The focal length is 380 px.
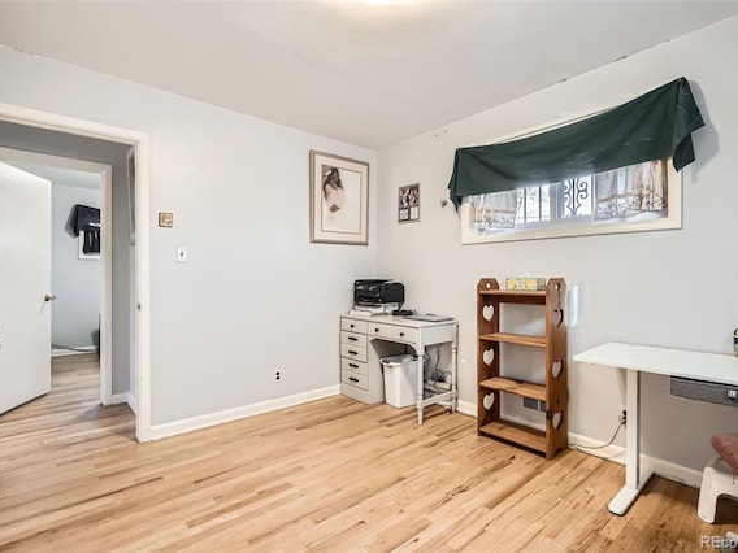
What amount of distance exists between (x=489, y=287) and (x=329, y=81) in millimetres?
1867

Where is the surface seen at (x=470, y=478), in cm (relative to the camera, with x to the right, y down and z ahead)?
(58, 115, 215)

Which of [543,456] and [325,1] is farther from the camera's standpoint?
[543,456]

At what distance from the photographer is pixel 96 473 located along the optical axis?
2.23 m

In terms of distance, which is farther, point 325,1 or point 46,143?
point 46,143

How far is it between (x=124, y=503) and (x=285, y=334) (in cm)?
165

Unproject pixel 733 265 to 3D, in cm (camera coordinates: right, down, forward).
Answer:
(189, -6, 195)

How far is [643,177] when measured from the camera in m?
2.24

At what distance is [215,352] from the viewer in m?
2.96

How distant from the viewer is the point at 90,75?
8.02 ft

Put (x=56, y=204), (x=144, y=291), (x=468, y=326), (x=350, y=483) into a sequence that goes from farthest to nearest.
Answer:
1. (x=56, y=204)
2. (x=468, y=326)
3. (x=144, y=291)
4. (x=350, y=483)

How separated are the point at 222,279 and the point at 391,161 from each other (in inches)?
80.0

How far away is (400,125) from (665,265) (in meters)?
2.23

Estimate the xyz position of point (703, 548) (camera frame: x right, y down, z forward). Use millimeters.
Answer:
(1404, 1142, 1582)

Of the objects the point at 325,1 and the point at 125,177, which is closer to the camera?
the point at 325,1

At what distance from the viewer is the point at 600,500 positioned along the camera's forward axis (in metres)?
1.94

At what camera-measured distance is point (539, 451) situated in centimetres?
240

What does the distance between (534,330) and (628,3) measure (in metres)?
1.95

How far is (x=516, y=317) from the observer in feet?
9.38

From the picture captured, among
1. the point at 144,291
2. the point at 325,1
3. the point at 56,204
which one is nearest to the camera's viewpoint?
the point at 325,1

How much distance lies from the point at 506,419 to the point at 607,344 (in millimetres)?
1032

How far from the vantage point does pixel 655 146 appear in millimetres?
2120

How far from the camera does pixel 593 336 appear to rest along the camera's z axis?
2458 mm
